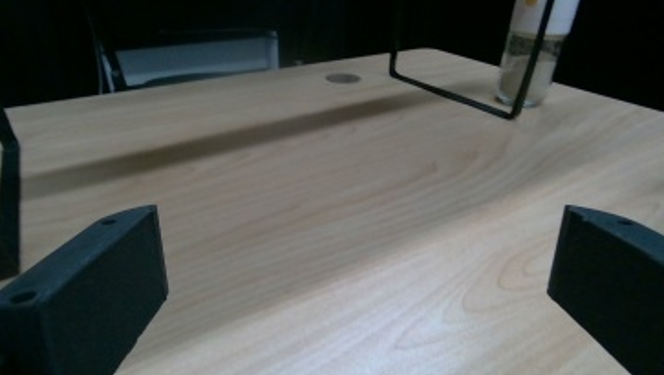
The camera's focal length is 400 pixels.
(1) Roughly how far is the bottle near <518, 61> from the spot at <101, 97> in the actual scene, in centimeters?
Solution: Around 37.8 cm.
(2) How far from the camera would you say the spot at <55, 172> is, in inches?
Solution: Around 9.4 in.
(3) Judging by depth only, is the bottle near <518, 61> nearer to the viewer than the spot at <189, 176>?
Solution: No.
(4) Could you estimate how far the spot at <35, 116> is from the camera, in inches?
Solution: Around 12.5 in.
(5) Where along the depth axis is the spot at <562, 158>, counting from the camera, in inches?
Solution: Around 11.3 in.
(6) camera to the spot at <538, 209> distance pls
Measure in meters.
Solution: Around 0.227 m.
